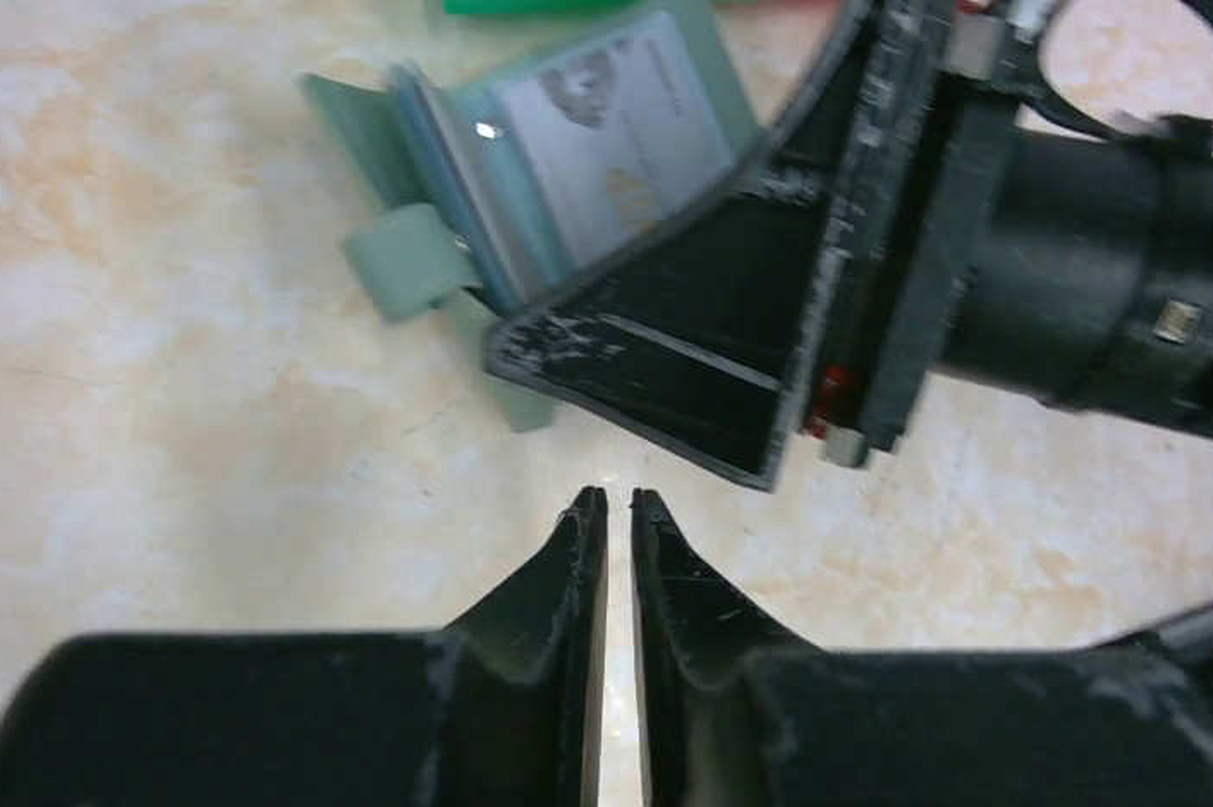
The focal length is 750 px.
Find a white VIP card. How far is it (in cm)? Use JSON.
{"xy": [609, 110], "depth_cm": 24.4}
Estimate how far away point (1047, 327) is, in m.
0.148
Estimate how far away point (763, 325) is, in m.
0.156
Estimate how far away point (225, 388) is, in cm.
20.5
